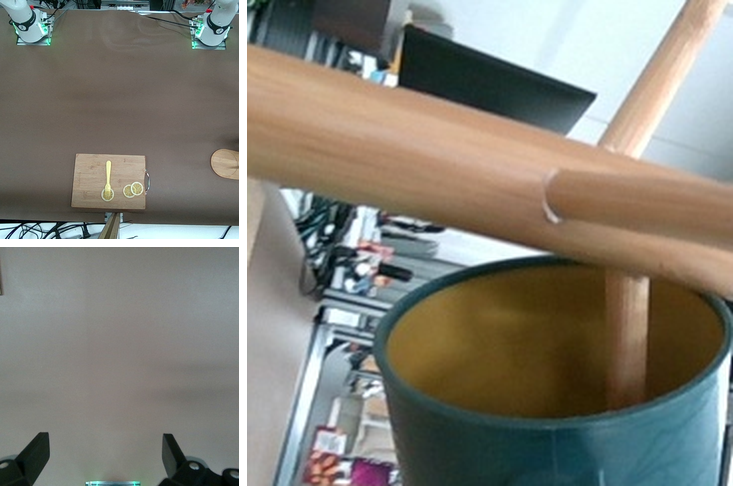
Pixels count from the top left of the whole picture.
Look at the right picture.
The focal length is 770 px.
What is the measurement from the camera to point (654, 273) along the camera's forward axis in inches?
6.46

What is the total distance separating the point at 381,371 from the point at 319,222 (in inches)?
57.81

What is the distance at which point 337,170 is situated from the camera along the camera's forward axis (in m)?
0.155

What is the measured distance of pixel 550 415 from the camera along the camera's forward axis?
0.212 meters

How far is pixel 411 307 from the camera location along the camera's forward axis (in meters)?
0.178

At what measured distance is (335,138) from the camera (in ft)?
0.501

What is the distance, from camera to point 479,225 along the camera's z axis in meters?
0.160

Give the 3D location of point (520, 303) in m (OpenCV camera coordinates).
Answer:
(0.008, 0.016, 0.202)

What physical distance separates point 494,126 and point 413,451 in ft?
0.220

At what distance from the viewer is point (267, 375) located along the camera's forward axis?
1437mm

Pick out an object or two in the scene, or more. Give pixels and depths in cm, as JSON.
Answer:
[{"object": "rack", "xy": [270, 98], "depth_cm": 15.2}]

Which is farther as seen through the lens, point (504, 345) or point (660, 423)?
point (504, 345)

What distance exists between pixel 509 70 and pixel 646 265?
1210 millimetres

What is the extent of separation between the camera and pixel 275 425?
171.0 cm

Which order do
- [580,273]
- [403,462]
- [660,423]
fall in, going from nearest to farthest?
[660,423], [403,462], [580,273]

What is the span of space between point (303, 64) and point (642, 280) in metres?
0.082

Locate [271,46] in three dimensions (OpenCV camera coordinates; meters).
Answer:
(-0.217, -0.196, 0.851)

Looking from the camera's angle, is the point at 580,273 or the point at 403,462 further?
the point at 580,273
